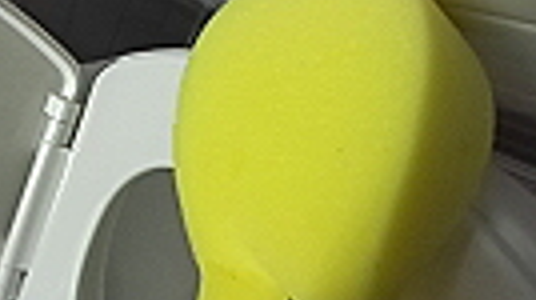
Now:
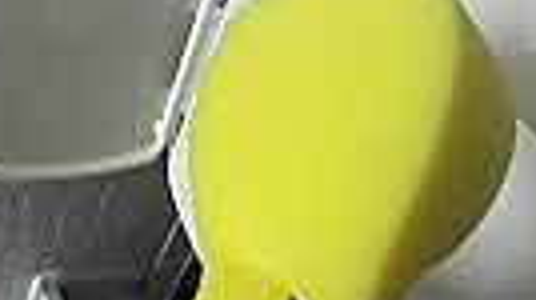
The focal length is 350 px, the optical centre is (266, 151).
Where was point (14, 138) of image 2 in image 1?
out of view
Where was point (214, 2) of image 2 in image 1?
[58, 141]
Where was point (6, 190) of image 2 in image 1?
out of view
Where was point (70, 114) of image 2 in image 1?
out of view
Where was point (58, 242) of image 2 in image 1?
out of view
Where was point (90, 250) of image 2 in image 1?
out of view
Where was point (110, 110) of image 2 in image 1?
out of view
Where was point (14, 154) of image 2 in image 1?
out of view
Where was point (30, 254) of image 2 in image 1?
out of view
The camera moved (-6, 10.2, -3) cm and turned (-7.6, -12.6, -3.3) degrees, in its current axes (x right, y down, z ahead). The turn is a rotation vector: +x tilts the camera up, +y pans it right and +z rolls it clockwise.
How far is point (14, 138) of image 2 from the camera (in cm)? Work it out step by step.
In image 1: out of view, so can't triangulate
Estimated depth ~ 37.3 cm
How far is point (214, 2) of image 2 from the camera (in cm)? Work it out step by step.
In image 1: (58, 141)
Lens distortion: small
With the camera's turn undone = (58, 141) rotated by (7.6, 12.6, 3.3) degrees = (152, 88)
Parallax in y = 88 - 2 = 86 px
Pixels from centre = 88 - 151 = -63 px
Depth = (focal length * move down - pixels from centre * move ahead) / parallax = (350 * 10.2 - (-63) * (-3)) / 86 = (3570 - 189) / 86 = 3381 / 86 = 39.3 cm
